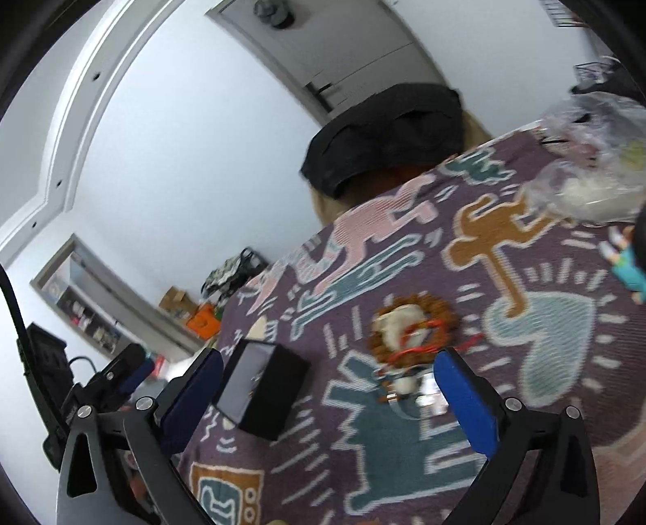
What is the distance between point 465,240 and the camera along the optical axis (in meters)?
0.271

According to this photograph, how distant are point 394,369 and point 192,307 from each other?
2.627 m

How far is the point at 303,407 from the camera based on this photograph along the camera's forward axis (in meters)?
0.260

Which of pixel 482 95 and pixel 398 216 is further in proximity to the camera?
pixel 482 95

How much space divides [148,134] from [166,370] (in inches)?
119.50

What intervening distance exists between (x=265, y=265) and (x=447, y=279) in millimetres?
1887

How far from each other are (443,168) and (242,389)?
0.483m

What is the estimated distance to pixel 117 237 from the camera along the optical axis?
189.5 cm

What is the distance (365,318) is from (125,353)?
0.851 feet

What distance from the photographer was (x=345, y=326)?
31.1 centimetres

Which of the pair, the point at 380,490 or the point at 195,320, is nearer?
the point at 380,490

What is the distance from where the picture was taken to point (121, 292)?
2090 mm

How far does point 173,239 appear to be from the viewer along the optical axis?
6.358 ft

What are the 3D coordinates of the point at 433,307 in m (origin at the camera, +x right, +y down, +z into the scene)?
(0.109, 0.043, 0.226)

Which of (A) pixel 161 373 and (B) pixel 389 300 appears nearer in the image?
(B) pixel 389 300

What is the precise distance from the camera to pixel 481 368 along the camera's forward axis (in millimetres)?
166

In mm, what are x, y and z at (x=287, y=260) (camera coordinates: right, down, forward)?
(-75, -5, 530)

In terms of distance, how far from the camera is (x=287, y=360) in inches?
11.03

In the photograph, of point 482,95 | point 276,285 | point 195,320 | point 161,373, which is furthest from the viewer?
point 161,373

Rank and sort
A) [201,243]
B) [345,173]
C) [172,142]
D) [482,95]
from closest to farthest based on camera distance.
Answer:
[345,173]
[482,95]
[172,142]
[201,243]

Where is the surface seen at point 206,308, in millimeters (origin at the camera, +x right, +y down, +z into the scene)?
(-1181, 450, 2327)

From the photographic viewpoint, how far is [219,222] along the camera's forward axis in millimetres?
1860

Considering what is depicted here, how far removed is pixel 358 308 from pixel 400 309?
8.1 cm
